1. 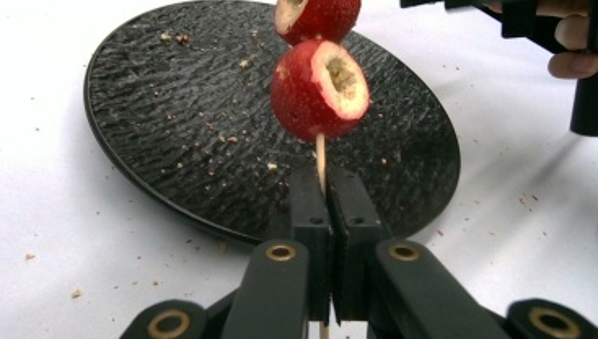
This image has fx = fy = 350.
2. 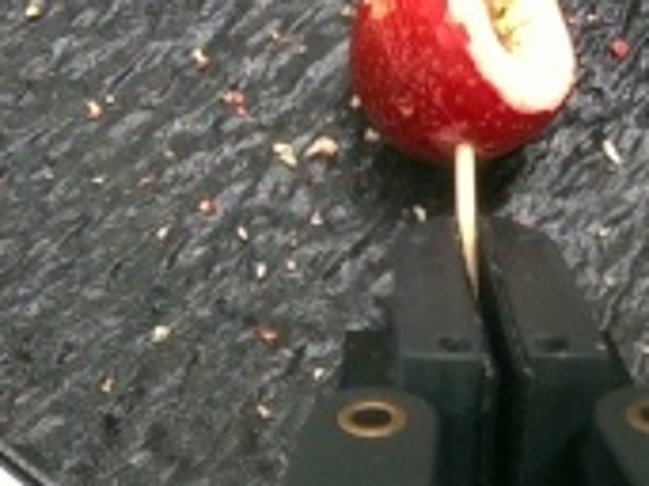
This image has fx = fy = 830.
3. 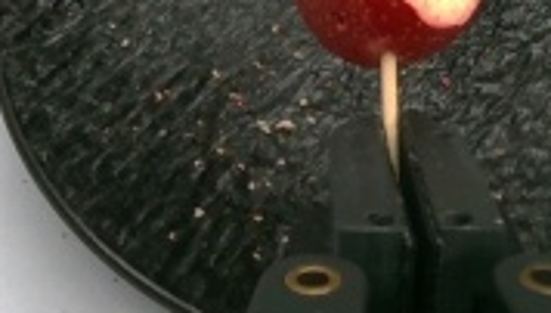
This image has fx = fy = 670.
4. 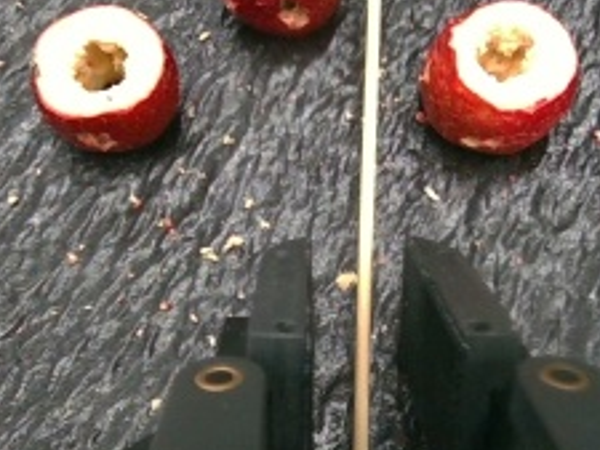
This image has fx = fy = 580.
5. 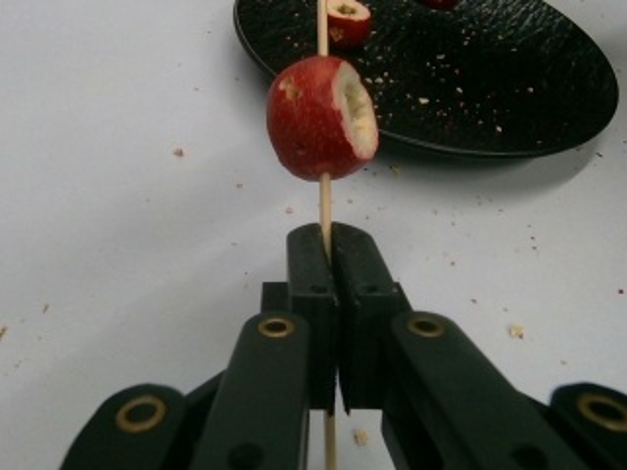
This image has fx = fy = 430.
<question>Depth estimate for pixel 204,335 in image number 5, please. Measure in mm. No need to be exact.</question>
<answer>approximately 136 mm</answer>
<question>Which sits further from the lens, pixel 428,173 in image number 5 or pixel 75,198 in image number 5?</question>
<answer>pixel 428,173 in image number 5</answer>
